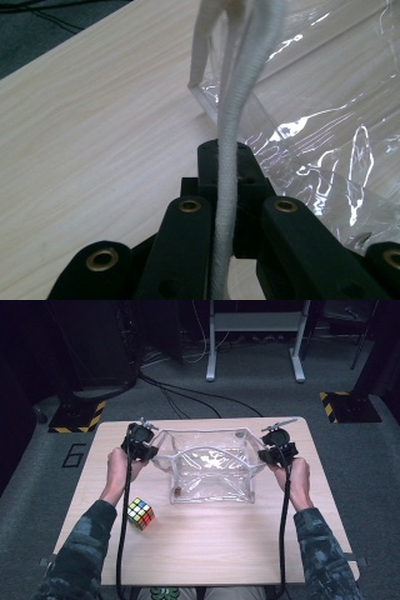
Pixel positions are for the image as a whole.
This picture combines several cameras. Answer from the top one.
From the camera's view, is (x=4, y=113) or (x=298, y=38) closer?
(x=298, y=38)

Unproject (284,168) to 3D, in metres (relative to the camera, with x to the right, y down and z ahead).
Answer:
(0.075, 0.016, 0.242)

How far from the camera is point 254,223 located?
0.085 metres

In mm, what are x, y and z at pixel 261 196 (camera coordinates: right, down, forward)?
(19, 15, 85)

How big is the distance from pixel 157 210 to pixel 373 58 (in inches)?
10.08

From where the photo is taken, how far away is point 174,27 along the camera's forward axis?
317 millimetres

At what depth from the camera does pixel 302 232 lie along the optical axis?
0.064 metres

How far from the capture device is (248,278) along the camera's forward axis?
220mm

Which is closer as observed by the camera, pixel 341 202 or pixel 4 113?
pixel 341 202

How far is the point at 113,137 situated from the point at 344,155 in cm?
22.2

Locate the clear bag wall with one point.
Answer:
(365,94)

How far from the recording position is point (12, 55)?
120.5cm

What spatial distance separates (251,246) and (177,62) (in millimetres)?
252

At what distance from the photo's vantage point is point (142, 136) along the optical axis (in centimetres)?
27.6

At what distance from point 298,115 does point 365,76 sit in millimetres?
77

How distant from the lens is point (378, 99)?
252 mm

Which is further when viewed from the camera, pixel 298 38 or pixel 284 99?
pixel 298 38

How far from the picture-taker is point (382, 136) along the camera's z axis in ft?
0.788
